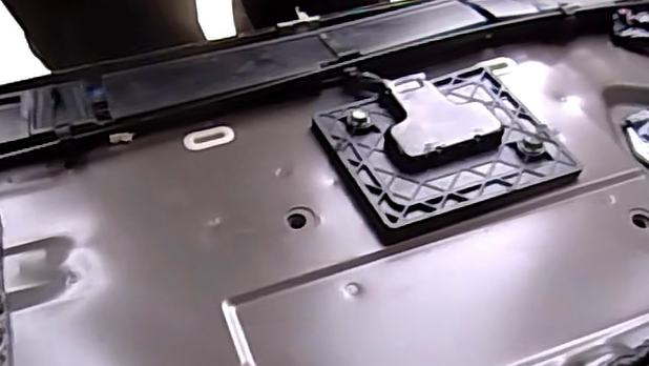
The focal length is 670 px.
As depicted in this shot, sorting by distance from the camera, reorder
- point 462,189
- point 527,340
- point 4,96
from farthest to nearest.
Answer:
point 527,340 > point 4,96 > point 462,189

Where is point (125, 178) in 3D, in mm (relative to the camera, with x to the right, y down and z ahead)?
(-124, -3, 418)

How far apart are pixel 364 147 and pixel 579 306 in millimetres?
470

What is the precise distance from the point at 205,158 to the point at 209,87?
1.89 inches

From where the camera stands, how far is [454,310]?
33.00 inches

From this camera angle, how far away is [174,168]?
422 mm

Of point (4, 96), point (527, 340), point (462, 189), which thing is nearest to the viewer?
point (462, 189)

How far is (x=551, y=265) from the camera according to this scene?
794mm

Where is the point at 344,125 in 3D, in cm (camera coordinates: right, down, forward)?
(1.3, -3.5, 41.7)

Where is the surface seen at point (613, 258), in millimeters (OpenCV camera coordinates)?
(318, 83, 740)

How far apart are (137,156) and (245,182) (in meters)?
0.068

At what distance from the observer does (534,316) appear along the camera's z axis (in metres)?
0.791

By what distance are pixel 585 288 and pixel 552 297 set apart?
0.040 m

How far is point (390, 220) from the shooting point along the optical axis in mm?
360

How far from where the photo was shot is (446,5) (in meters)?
0.509

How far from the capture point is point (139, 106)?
414 millimetres

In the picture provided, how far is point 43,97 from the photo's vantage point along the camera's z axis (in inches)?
16.35

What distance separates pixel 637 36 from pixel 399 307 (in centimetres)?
46.4

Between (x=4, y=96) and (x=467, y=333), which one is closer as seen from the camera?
(x=4, y=96)

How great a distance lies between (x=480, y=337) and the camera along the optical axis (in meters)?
0.815

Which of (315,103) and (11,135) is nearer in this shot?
(11,135)

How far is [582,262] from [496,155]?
0.428 meters

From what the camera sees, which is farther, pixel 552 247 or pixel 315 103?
pixel 552 247
